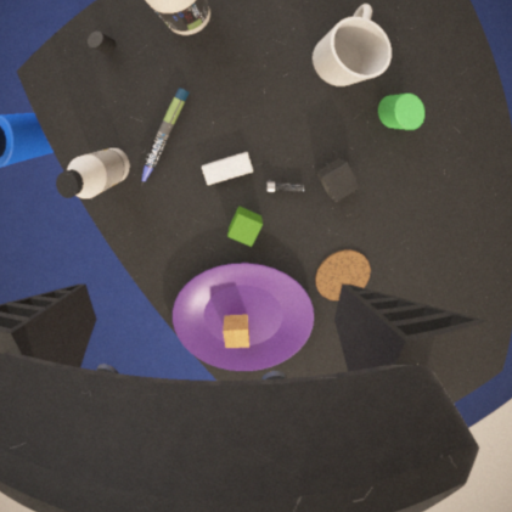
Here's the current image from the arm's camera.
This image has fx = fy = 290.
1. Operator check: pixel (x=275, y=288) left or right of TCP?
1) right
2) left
1) right
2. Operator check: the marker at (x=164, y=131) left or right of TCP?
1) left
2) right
1) left
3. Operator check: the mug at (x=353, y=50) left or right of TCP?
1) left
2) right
2) right
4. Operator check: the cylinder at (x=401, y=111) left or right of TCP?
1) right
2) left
1) right
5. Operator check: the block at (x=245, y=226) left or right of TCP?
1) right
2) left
1) right
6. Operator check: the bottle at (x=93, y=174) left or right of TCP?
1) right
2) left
2) left
